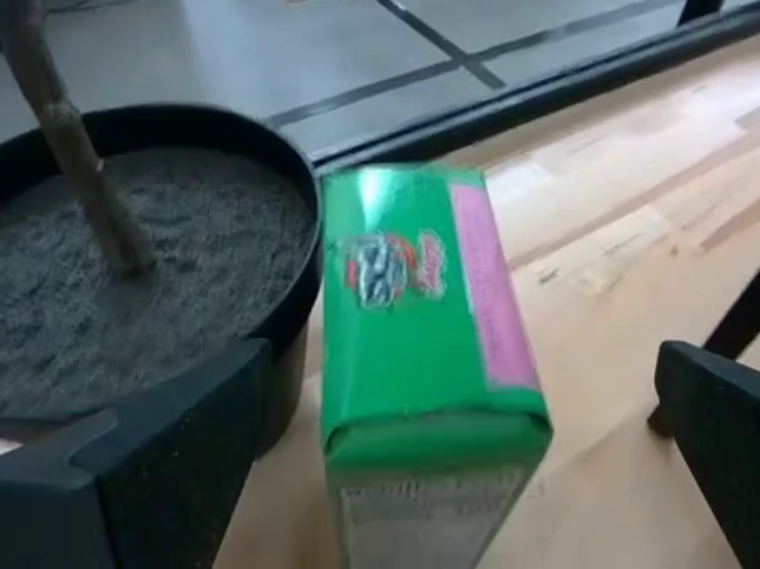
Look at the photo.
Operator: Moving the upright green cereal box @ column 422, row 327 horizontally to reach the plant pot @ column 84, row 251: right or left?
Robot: left
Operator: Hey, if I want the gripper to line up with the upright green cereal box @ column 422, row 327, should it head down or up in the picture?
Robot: up
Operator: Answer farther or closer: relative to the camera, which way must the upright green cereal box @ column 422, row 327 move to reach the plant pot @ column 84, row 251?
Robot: farther
